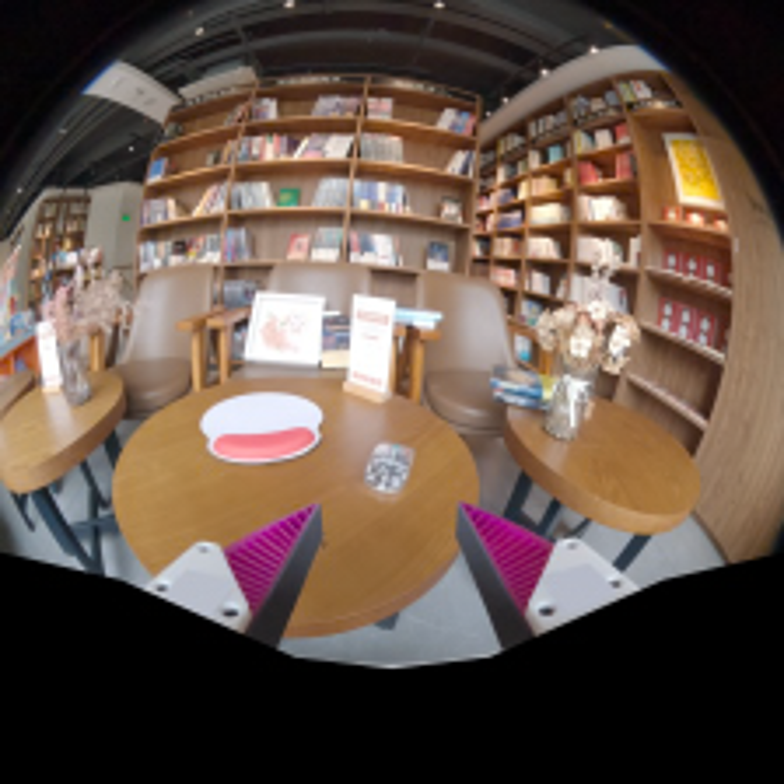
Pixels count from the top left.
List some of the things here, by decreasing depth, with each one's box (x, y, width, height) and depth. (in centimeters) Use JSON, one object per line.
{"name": "book", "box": [427, 242, 25, 31], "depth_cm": 215.1}
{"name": "book", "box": [287, 234, 25, 28], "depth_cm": 209.5}
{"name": "book", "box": [441, 196, 21, 28], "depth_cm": 195.7}
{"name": "book", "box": [312, 228, 31, 34], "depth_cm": 191.4}
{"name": "book", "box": [276, 189, 25, 17], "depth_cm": 186.2}
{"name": "brown leather chair", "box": [416, 273, 98, 161], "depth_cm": 133.1}
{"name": "brown leather chair", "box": [231, 262, 140, 116], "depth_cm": 123.3}
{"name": "framed picture", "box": [245, 290, 81, 74], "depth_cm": 114.1}
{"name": "brown leather chair", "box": [116, 266, 98, 154], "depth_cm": 107.5}
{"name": "white sign stand", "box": [343, 294, 53, 108], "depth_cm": 63.7}
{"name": "glass vase", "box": [542, 360, 56, 81], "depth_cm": 54.0}
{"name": "clear glass ashtray", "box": [364, 441, 49, 53], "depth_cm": 42.2}

